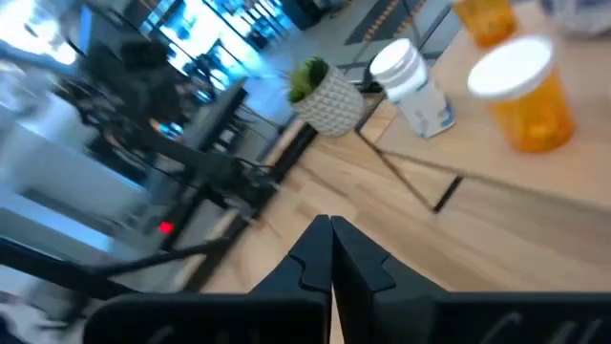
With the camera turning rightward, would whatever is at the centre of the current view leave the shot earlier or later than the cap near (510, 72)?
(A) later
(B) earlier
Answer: (B)
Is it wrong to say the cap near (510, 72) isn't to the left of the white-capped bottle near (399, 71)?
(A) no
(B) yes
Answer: (A)
